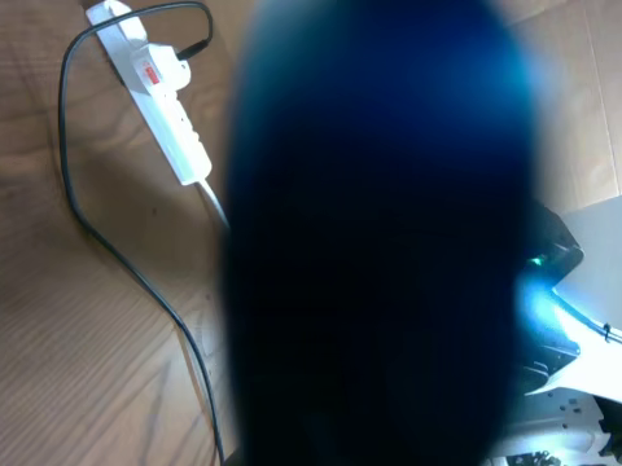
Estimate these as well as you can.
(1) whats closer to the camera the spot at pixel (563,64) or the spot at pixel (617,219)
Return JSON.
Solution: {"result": "spot at pixel (563,64)"}
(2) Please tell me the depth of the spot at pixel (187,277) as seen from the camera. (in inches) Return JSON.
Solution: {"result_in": 18.1}
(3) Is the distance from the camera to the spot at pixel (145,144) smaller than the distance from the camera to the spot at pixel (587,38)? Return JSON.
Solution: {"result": true}
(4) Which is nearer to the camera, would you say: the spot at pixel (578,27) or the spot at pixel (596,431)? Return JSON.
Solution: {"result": "spot at pixel (596,431)"}
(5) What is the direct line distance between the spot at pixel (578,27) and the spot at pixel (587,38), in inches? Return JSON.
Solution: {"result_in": 1.1}
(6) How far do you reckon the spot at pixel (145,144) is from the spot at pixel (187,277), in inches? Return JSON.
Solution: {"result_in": 6.1}
